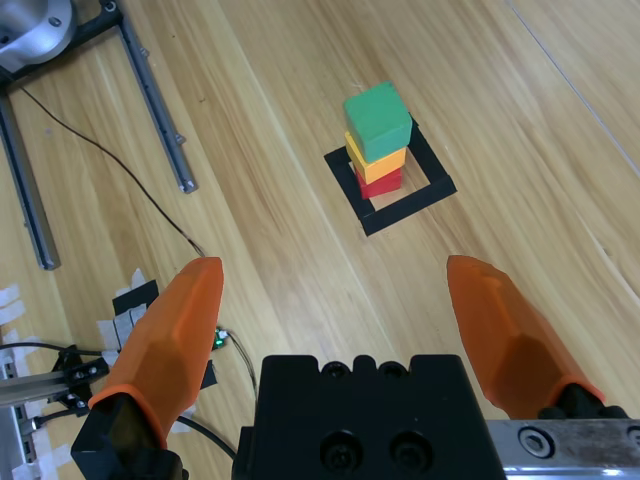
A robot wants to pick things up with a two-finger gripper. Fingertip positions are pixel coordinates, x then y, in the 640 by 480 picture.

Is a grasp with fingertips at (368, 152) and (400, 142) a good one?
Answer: No

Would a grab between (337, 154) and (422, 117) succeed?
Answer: Yes

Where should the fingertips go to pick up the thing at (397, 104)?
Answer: [[340, 147], [416, 118]]

